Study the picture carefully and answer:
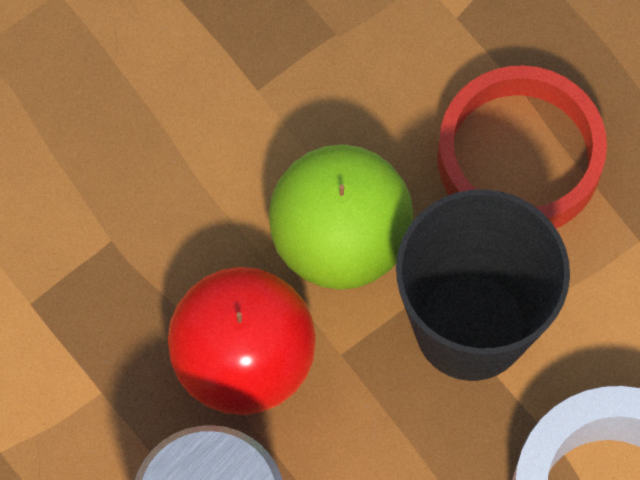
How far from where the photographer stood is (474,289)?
1.246m

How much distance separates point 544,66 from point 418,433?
225mm

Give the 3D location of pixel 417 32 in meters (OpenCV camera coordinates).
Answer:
(0.055, -0.118, 1.302)

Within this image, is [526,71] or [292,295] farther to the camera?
[526,71]

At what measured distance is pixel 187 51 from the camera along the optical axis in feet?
4.257

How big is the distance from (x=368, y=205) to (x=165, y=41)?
0.181 m

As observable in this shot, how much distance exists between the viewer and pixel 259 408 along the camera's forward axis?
1.189 m

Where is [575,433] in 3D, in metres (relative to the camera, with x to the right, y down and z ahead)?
(0.132, 0.100, 1.183)

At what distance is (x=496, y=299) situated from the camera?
4.083 ft

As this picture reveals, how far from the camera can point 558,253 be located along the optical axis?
3.814ft

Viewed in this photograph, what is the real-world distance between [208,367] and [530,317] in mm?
178

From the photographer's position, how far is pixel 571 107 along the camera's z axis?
1.272 metres

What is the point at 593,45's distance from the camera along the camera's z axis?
1.299 m

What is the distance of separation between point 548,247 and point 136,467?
248 millimetres

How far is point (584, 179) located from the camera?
4.089 feet

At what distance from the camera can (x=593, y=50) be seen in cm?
129.8

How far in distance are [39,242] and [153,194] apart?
68 mm

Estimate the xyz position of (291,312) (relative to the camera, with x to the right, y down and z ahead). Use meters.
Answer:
(-0.015, 0.037, 1.181)

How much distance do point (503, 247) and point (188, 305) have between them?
0.169 m
